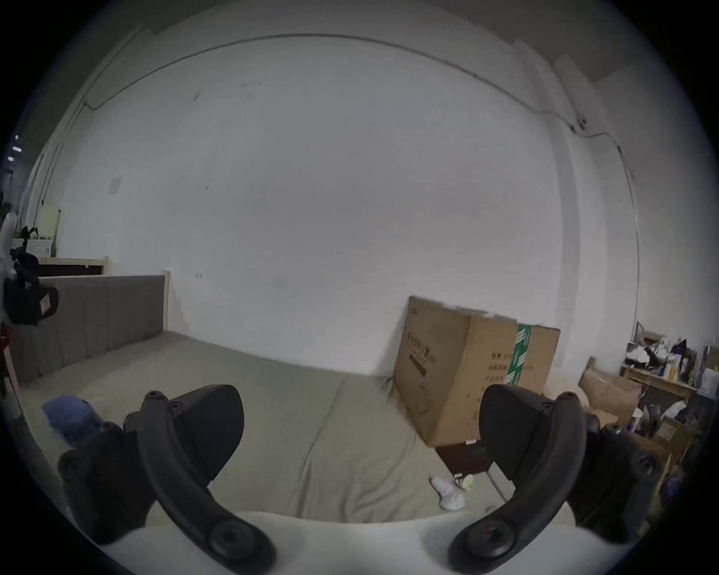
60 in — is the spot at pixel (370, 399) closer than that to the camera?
yes
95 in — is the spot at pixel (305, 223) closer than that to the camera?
yes
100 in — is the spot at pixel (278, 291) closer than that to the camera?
yes
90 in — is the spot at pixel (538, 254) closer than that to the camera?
yes
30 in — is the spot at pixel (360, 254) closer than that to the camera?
no
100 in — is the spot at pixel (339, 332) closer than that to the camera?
yes
